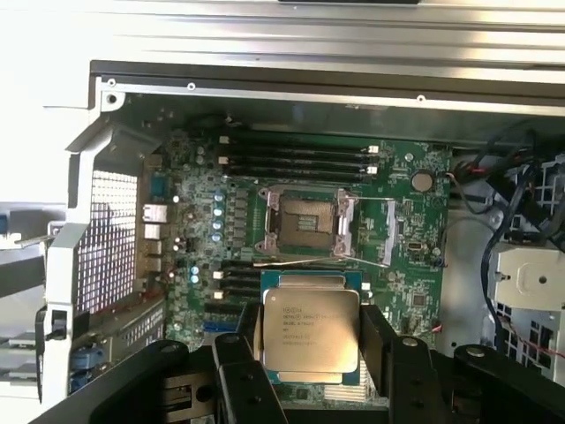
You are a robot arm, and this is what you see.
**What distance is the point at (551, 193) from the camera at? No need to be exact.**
Around 30 cm.

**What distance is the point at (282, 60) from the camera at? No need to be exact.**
Around 37 cm.

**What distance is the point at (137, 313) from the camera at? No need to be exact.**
Around 31 cm.

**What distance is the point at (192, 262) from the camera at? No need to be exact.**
Around 37 cm.

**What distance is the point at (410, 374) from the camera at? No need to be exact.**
Around 9 cm.

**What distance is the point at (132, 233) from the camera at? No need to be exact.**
Around 33 cm.

